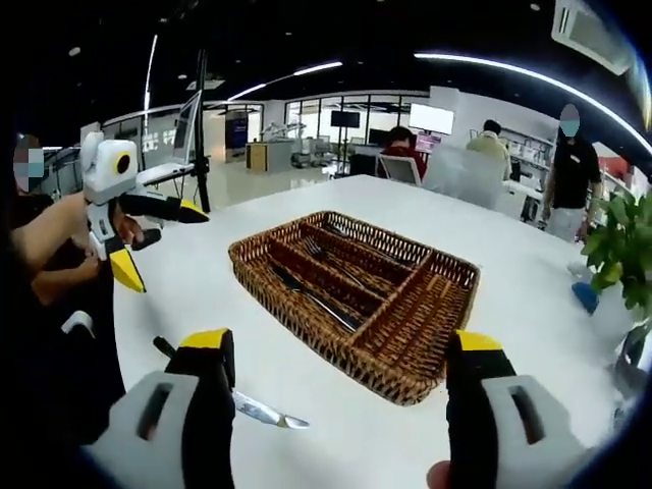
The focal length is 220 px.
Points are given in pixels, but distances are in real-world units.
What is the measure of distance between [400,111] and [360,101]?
43.89 inches

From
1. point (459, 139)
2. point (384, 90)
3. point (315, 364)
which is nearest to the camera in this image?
point (315, 364)

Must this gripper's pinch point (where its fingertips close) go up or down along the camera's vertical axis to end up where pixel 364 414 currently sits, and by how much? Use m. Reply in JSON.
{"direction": "down", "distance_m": 0.118}

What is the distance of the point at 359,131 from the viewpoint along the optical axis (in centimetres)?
498.8

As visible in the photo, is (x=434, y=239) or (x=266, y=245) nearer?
(x=266, y=245)

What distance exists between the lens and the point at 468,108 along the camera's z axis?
3.34 m

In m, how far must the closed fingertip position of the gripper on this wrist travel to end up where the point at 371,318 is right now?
0.10

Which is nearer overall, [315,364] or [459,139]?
[315,364]

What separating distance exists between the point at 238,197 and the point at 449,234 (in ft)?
10.81

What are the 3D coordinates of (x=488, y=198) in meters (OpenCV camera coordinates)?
(0.761, -0.196, 0.882)

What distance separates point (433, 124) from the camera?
246.4 cm

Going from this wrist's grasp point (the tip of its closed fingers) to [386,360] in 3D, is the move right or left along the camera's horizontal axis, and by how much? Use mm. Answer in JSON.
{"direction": "right", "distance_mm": 45}

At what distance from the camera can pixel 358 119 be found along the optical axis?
3.77 metres

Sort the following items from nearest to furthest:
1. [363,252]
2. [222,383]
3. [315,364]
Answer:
[222,383] → [315,364] → [363,252]

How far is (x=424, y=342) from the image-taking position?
0.23 m

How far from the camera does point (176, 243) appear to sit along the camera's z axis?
16.24 inches

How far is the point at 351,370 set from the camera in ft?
0.63

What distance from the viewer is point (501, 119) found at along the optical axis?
291.1 cm

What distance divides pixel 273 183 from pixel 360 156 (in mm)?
1791

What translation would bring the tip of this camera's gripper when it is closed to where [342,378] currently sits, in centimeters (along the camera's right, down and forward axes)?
(-0.6, 9.8, 6.9)

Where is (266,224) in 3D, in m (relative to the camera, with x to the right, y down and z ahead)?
(-0.180, -0.031, 0.523)

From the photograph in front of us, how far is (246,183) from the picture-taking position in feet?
12.62

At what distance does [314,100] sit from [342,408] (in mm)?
6316

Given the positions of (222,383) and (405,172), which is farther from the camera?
(405,172)

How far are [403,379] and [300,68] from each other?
5.35 m

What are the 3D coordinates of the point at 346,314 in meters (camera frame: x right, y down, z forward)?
(0.012, 0.104, 0.275)

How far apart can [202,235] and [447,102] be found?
5106mm
